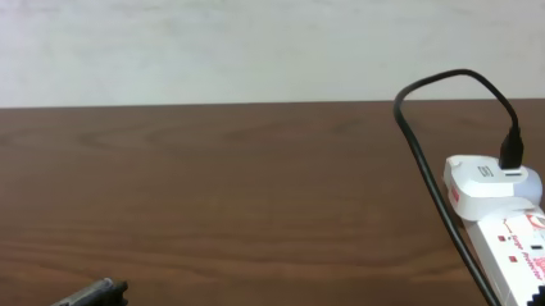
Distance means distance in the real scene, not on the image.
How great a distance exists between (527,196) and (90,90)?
1.964ft

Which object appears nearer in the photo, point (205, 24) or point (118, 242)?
point (118, 242)

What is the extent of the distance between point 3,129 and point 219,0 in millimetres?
363

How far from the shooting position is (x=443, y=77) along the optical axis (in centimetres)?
57.1

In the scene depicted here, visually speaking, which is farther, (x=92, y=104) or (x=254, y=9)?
(x=92, y=104)

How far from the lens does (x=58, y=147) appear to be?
0.567 meters

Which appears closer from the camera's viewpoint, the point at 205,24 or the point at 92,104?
the point at 205,24

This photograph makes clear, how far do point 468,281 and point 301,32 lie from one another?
0.397 metres

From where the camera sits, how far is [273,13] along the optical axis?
1.856 feet

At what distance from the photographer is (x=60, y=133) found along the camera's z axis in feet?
1.993

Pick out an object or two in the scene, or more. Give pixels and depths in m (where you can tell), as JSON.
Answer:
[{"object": "white adapter", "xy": [493, 182], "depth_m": 0.316}, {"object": "black lead", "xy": [432, 185]}, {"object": "socket", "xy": [519, 252], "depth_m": 0.285}]

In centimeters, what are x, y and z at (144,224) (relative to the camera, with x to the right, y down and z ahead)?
(-11.8, 6.7, 40.4)

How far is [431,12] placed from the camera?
537 millimetres

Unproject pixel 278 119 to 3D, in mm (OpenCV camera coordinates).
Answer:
(11, -45, 574)

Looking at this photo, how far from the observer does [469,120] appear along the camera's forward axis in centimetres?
51.0

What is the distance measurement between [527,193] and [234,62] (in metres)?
0.424

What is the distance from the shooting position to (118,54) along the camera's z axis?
0.622 meters

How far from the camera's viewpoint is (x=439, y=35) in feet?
1.808
